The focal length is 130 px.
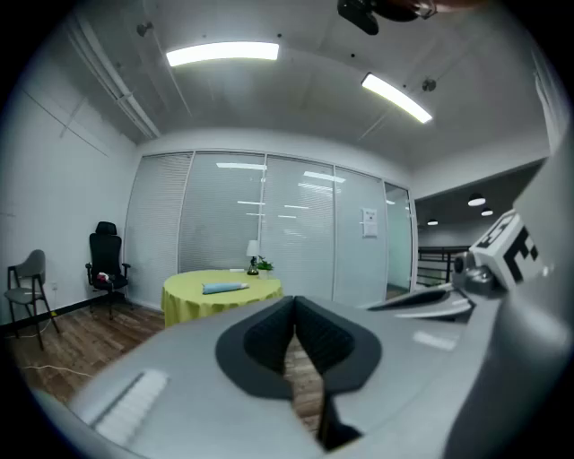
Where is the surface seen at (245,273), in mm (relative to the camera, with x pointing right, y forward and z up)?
(-492, 1417, -500)

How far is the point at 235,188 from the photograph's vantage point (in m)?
1.72

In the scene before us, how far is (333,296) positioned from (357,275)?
514 millimetres

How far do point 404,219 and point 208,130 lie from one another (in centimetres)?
405.9

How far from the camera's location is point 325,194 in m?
1.98

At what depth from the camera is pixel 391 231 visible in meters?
2.25

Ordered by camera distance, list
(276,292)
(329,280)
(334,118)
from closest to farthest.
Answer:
(276,292) < (329,280) < (334,118)

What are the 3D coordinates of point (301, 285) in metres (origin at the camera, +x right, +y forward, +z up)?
(0.164, 1.764, -0.776)

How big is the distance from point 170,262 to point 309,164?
244.6 cm

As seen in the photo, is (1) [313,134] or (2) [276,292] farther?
(1) [313,134]

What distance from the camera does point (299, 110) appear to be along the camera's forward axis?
203.0 centimetres

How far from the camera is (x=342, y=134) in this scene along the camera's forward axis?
7.116ft

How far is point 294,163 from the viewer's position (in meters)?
1.93

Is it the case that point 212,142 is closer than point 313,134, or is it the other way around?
point 212,142

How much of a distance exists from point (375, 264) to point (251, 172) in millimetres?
2465

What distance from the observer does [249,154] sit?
180.6 centimetres

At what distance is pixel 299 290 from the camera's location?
175.1cm

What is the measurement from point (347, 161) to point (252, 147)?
5.324ft

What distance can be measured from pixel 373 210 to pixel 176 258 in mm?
3131

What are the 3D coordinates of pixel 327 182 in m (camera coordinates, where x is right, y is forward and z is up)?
(0.595, 2.015, 0.729)

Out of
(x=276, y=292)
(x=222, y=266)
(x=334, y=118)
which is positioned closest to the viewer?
(x=276, y=292)

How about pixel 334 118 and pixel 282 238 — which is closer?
pixel 282 238

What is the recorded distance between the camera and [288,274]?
174.4 cm
